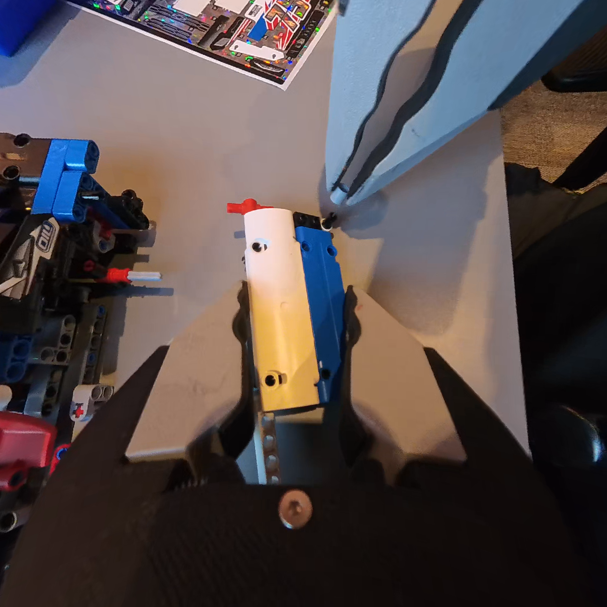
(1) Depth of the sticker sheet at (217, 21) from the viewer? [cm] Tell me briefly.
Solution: Depth: 21.0 centimeters.
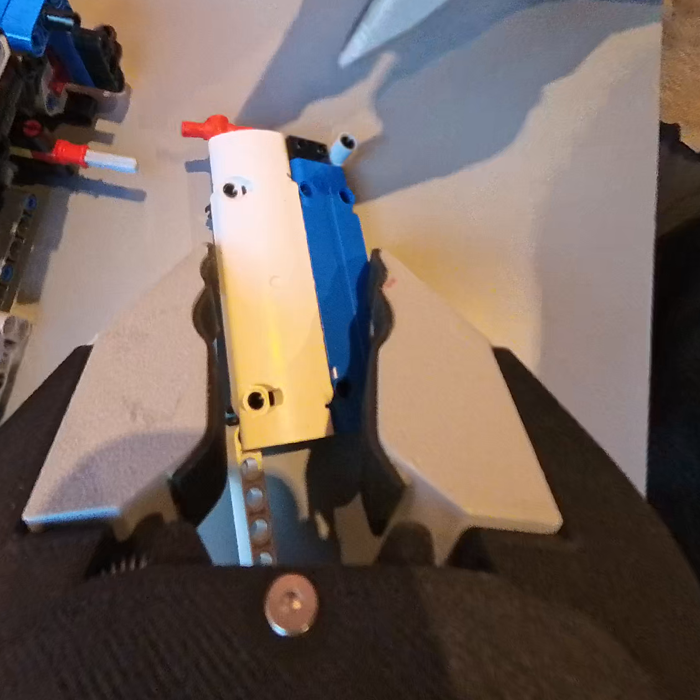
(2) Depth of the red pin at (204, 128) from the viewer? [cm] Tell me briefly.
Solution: Depth: 13.1 centimeters.
